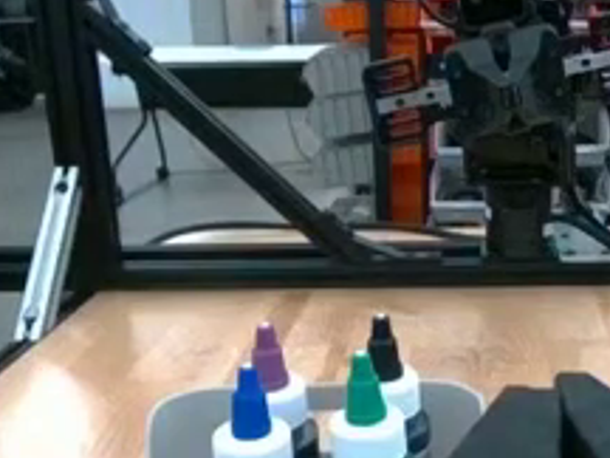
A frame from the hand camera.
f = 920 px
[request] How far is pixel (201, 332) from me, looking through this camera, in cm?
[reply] 69.6cm
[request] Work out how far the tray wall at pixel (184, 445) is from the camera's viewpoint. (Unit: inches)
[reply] 15.7in
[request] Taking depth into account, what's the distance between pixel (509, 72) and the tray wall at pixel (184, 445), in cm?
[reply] 29.0cm
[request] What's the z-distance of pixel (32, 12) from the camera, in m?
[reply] 0.795m
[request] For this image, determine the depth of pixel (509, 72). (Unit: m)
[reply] 0.541m
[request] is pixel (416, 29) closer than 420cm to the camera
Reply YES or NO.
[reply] YES
